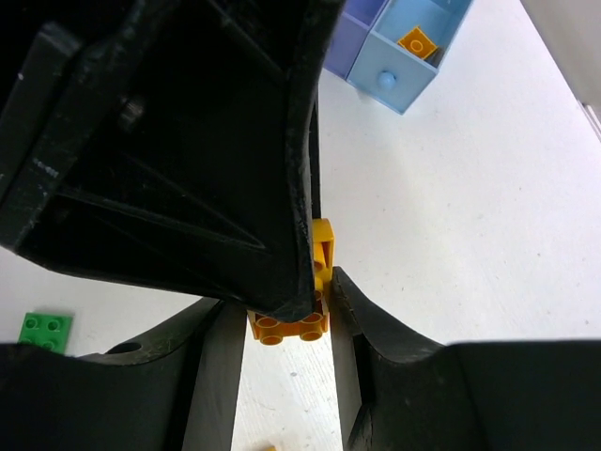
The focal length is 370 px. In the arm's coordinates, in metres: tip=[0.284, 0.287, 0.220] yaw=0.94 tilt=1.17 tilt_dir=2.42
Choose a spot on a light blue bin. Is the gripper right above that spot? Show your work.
Light blue bin: at (399, 89)
Going straight down, the gripper lands at: (289, 276)
Gap right in the image ≈ 0.141 m
Gap up in the image ≈ 0.219 m
Image right, in the arm's axes = (cos(yaw), sin(yaw)) = (cos(0.94), sin(0.94)) = (0.590, 0.808)
Image up, in the arm's axes = (-sin(yaw), cos(yaw)) = (-0.808, 0.590)
Move = gap right · image right + gap up · image up = 0.141 · (0.590, 0.808) + 0.219 · (-0.808, 0.590) = (-0.094, 0.243) m
Target = tip + move = (0.284, 0.287) + (-0.094, 0.243) = (0.190, 0.530) m
Distance to move = √((-0.094)² + 0.243²) = 0.261 m
Lined up (within 0.02 m)? 0.261 ≥ 0.02, so no
